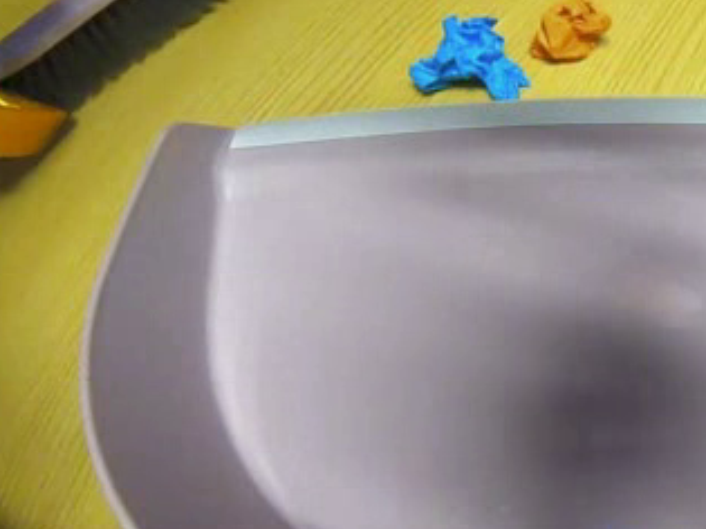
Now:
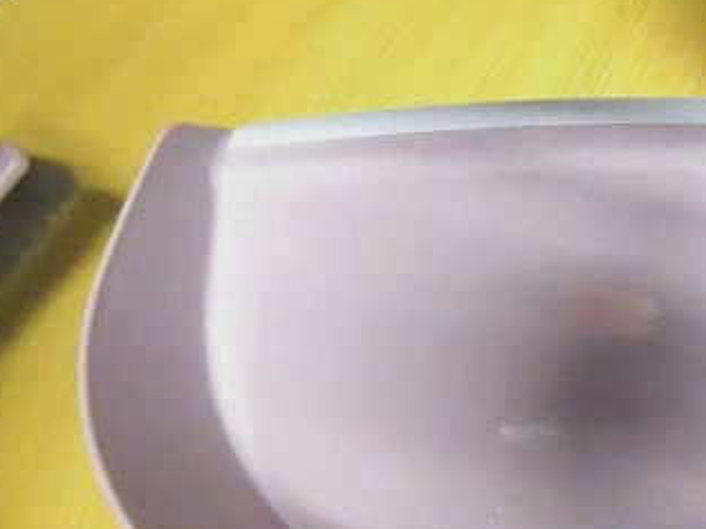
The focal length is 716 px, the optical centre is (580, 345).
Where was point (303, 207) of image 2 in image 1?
moved
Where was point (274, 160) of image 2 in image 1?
moved
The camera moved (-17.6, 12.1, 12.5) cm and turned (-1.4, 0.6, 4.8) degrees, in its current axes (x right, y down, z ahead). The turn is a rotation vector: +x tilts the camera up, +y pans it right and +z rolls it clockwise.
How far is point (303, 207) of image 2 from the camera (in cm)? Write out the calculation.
Same point in image 1: it moved, so can't triangulate
Estimated depth ~ 17.0 cm
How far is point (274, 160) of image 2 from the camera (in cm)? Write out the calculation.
Same point in image 1: it moved, so can't triangulate
Estimated depth ~ 16.9 cm
